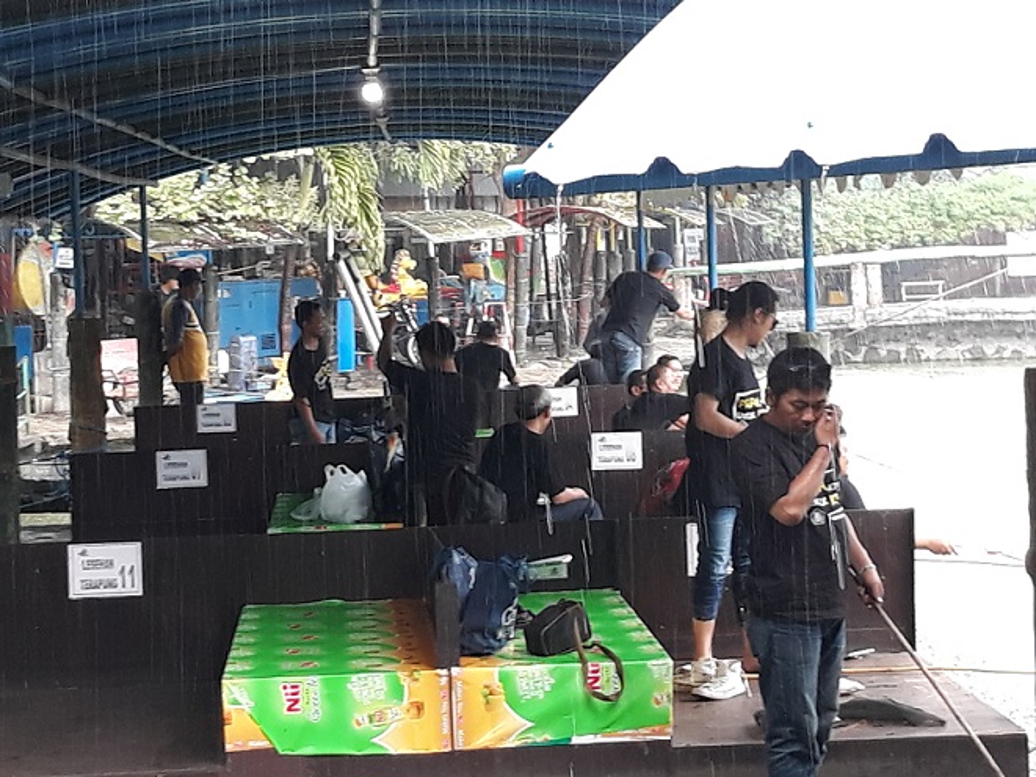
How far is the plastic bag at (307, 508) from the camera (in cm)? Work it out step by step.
Edges: (290, 514), (320, 514)
Actual span ≈ 16.1 cm
Span in pixels = 320 - 290 = 30 px
Focal length ≈ 810 px
Distance = focal length × actual span / span in pixels = 810 × 16.1 / 30 = 434.7 cm
